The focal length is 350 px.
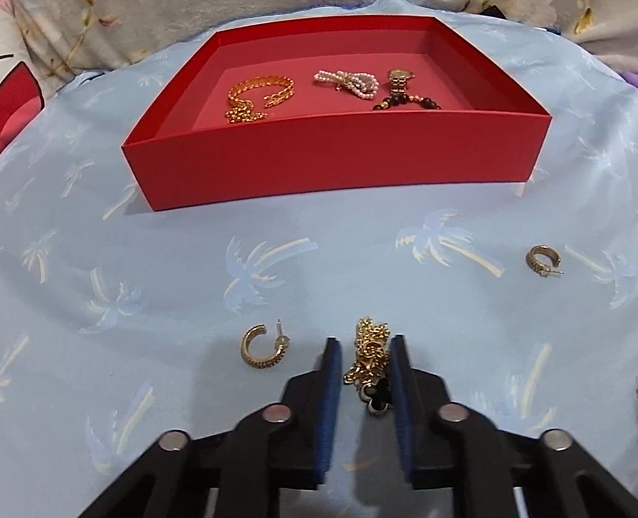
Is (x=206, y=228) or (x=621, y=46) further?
(x=621, y=46)

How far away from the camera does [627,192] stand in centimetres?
17.6

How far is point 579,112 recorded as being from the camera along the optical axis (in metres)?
0.256

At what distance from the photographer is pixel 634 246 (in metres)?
0.145

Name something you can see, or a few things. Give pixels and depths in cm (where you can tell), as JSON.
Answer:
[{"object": "red tray", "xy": [340, 157], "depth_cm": 17.4}, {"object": "gold hoop earring", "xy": [264, 347]}, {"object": "bunched gold chain", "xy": [369, 339]}, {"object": "gold bracelet", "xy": [256, 98]}, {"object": "black clover pendant", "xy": [380, 395], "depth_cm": 11.5}]

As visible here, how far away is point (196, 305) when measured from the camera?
0.494 ft

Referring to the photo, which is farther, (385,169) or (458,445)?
(385,169)

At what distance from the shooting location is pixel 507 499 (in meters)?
0.046

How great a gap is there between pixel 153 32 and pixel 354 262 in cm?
51.3

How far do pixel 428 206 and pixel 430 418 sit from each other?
0.424 feet

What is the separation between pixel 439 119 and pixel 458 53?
0.168 m

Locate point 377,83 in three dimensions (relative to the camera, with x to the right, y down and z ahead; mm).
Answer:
(45, -146, 259)

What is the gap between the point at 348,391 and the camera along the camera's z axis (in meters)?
0.120

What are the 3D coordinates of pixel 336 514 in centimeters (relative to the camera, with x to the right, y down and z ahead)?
(0.3, 8.4, 9.1)

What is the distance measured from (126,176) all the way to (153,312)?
0.136 metres

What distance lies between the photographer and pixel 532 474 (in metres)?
0.056

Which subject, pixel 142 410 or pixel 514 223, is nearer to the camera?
pixel 142 410

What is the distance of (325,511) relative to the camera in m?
0.092
